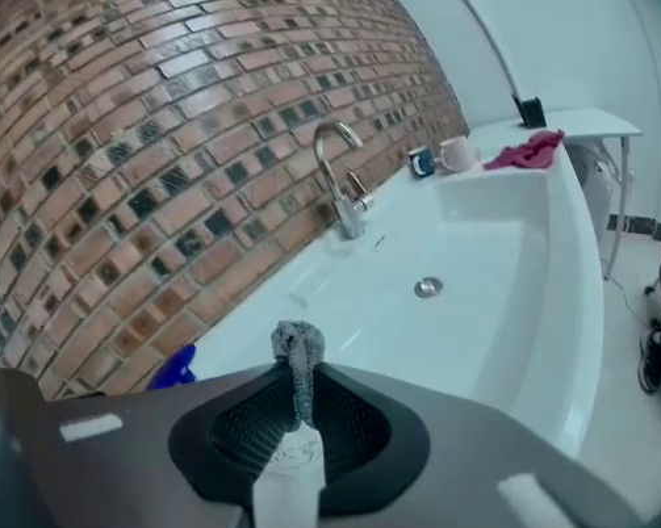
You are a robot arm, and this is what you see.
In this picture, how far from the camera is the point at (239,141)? Measured from the camera, the point at (239,141) is 37 cm away.
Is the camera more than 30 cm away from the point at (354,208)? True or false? true
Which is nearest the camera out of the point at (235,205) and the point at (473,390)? Out of the point at (235,205) and the point at (473,390), closest to the camera is the point at (473,390).
